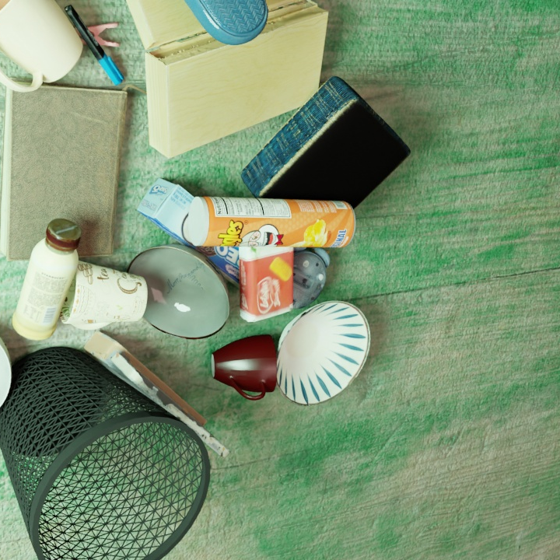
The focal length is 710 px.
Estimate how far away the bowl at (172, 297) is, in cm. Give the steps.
Edges: (128, 272), (219, 272)
True span parallel to the image plane ≈ 12.3 cm
Span in the image = 219 - 128 = 91 px
Depth = focal length · true span / span in the image = 710 · 12.3 / 91 = 96.0 cm
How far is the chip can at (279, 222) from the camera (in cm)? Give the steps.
Edges: (183, 223), (355, 225)
True span parallel to the image plane ≈ 22.3 cm
Span in the image = √((355 - 183)² + (225 - 223)²) = 172 px
Depth = focal length · true span / span in the image = 710 · 22.3 / 172 = 92.1 cm
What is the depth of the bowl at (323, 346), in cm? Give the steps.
Edges: (323, 302), (323, 401)
True span parallel to the image plane ≈ 15.6 cm
Span in the image = 401 - 302 = 99 px
Depth = focal length · true span / span in the image = 710 · 15.6 / 99 = 111.9 cm
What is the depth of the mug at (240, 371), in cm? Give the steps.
Edges: (253, 335), (253, 400)
True span parallel to the image plane ≈ 9.6 cm
Span in the image = 400 - 335 = 65 px
Depth = focal length · true span / span in the image = 710 · 9.6 / 65 = 104.9 cm
